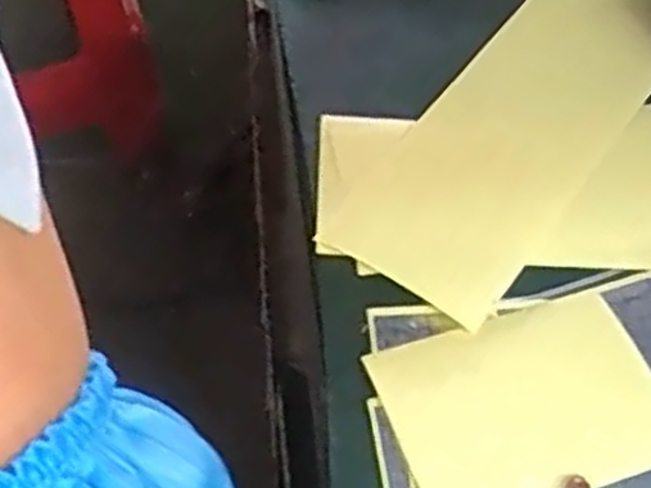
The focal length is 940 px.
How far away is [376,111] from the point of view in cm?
47.6

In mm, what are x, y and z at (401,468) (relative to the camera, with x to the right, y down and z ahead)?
(30, 88, 363)

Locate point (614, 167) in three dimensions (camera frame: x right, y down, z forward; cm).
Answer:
(14.6, -3.8, 47.0)

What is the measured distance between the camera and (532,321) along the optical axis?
1.339ft

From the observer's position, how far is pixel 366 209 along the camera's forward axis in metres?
0.474

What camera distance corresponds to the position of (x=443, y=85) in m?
0.488

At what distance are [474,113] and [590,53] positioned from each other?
0.080m

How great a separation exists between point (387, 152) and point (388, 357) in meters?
0.127

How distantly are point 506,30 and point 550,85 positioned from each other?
38mm

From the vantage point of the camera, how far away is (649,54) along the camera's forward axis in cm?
50.6

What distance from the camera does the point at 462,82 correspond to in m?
0.487

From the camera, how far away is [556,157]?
1.567 ft

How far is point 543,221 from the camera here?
46.2 cm

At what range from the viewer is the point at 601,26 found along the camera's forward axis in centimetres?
51.6

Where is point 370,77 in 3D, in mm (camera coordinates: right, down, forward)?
(24, -85, 487)

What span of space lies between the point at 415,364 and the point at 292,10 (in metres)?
0.219
